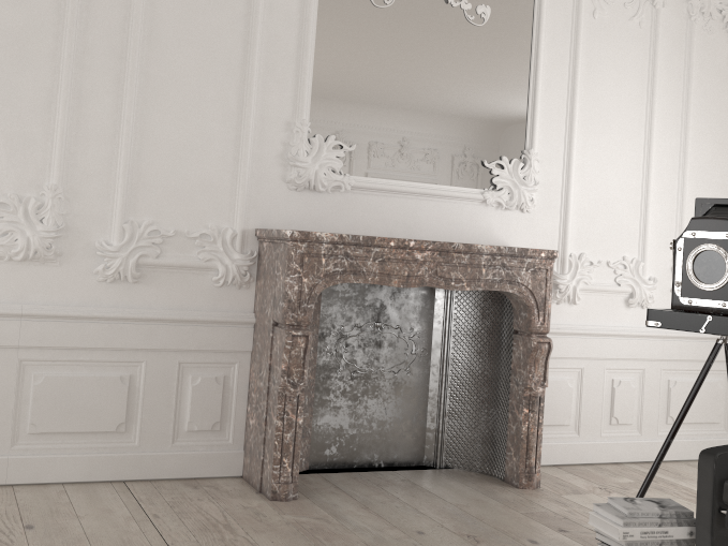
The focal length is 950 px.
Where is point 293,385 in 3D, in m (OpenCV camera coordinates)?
(-0.33, 0.51, 4.43)

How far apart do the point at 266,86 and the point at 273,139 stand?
0.28 metres

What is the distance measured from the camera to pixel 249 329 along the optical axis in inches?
189

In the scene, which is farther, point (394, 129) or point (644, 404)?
point (644, 404)

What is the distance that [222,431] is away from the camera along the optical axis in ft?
15.7

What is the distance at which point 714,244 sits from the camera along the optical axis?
12.6 feet

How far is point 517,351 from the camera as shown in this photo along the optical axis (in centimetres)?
506

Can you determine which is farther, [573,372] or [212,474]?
[573,372]

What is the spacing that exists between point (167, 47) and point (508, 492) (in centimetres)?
280

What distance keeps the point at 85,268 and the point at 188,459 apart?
1054 millimetres

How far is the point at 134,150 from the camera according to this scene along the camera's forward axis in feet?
14.8

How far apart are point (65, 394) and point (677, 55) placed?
411 centimetres

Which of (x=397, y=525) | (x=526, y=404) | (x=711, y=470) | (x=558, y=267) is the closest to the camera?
(x=711, y=470)

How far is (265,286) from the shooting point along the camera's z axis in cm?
467

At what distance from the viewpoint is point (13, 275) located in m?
4.35

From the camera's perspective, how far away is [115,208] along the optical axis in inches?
177

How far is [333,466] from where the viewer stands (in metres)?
5.17

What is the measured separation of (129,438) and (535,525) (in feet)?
6.35

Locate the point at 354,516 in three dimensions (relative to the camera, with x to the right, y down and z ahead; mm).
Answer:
(-42, 1068, 4287)

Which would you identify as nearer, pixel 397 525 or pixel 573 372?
pixel 397 525

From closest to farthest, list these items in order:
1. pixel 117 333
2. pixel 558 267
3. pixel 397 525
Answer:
1. pixel 397 525
2. pixel 117 333
3. pixel 558 267

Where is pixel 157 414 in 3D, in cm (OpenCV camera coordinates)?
(-100, 68, 464)

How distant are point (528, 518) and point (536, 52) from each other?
8.53ft
